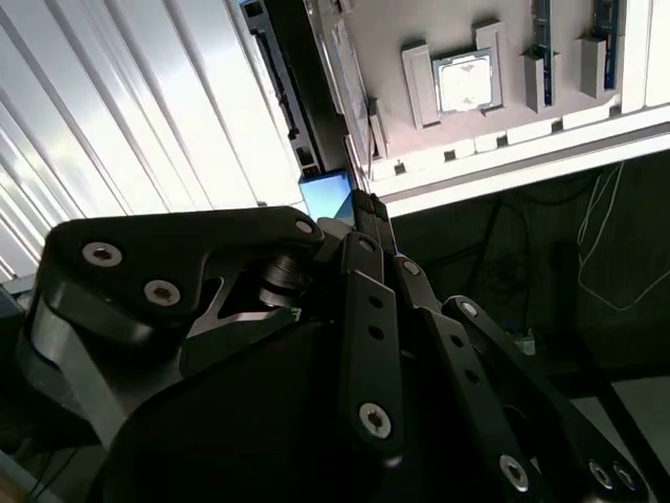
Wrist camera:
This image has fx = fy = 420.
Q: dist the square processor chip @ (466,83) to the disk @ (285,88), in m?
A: 0.17 m
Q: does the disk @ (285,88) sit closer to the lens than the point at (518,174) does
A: yes
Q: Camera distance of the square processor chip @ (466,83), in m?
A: 0.28 m
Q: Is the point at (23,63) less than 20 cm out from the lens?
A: no
